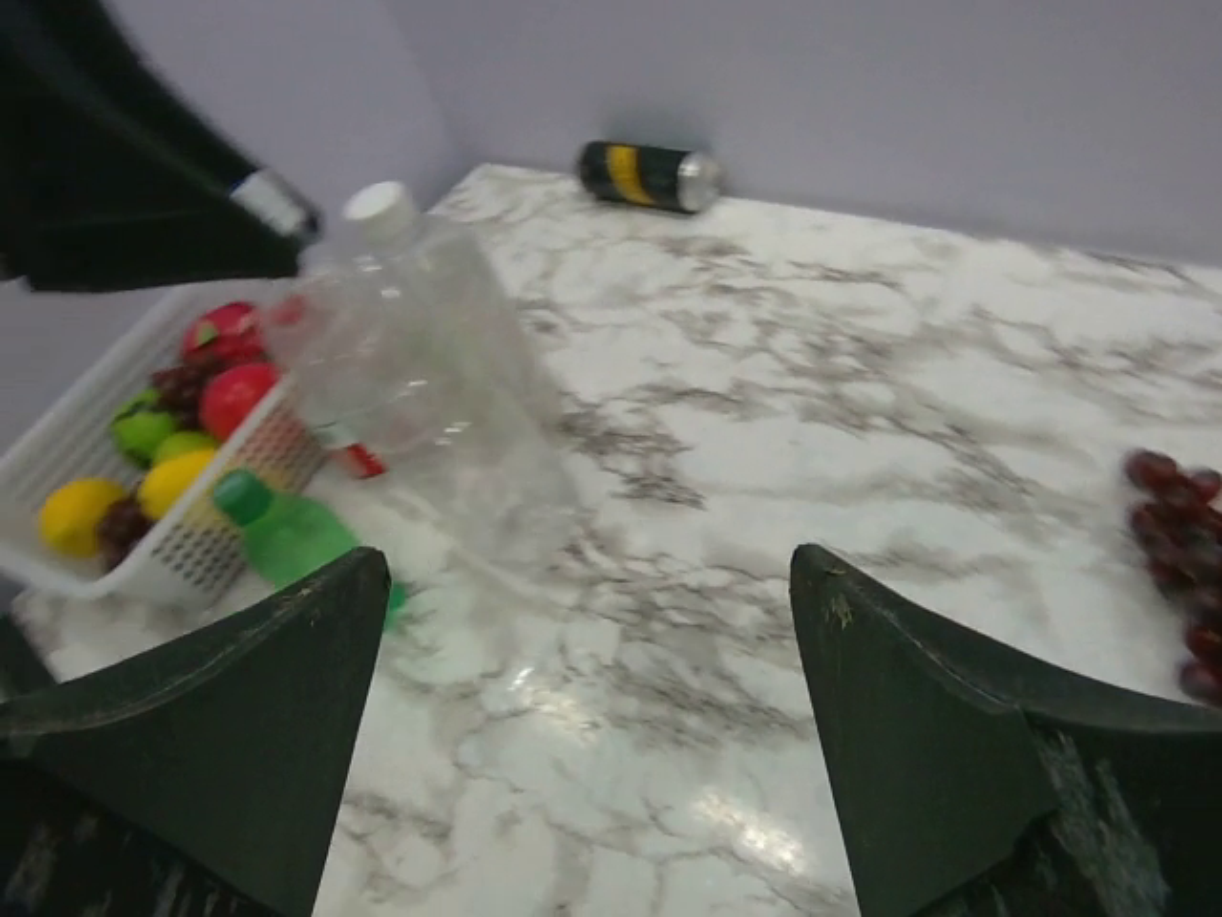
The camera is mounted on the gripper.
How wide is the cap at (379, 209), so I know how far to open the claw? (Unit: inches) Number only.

1.5

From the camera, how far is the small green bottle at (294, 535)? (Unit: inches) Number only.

18.3

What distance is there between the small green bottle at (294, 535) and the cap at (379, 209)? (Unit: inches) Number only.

8.1

